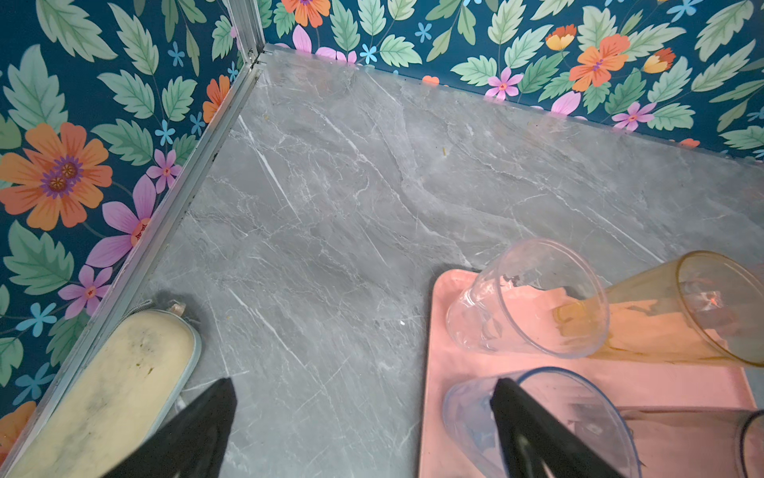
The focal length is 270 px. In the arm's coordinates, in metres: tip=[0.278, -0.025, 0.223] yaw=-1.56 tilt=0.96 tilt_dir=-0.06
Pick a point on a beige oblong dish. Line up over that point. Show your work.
Beige oblong dish: pixel (117, 402)
Spot straight below the gripper: (349, 390)
Gap right in the picture ≈ -0.192 m
Gap up in the picture ≈ -0.008 m
Picture right, in the arm's axes = (cos(yaw), sin(yaw)) = (cos(-1.56), sin(-1.56)) = (0.011, -1.000)
Picture up, in the arm's axes = (-sin(yaw), cos(yaw)) = (1.000, 0.011)
Move = gap right × picture right + gap up × picture up = -0.192 × (0.011, -1.000) + (-0.008) × (1.000, 0.011) = (-0.010, 0.192) m
Goal = tip + move = (0.278, -0.025) + (-0.010, 0.192) = (0.268, 0.167) m
Distance to move = √((-0.010)² + 0.192²) = 0.192 m
Already lined up (within 0.02 m)? 0.192 ≥ 0.02, so no
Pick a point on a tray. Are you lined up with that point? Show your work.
Tray: pixel (659, 384)
Spot straight below the gripper: (349, 390)
Gap right in the picture ≈ 0.365 m
Gap up in the picture ≈ 0.006 m
Picture right, in the arm's axes = (cos(yaw), sin(yaw)) = (cos(-1.56), sin(-1.56)) = (0.011, -1.000)
Picture up, in the arm's axes = (-sin(yaw), cos(yaw)) = (1.000, 0.011)
Move = gap right × picture right + gap up × picture up = 0.365 × (0.011, -1.000) + 0.006 × (1.000, 0.011) = (0.010, -0.365) m
Goal = tip + move = (0.278, -0.025) + (0.010, -0.365) = (0.288, -0.390) m
Distance to move = √(0.010² + (-0.365)²) = 0.365 m
Lined up (within 0.02 m)? 0.365 ≥ 0.02, so no
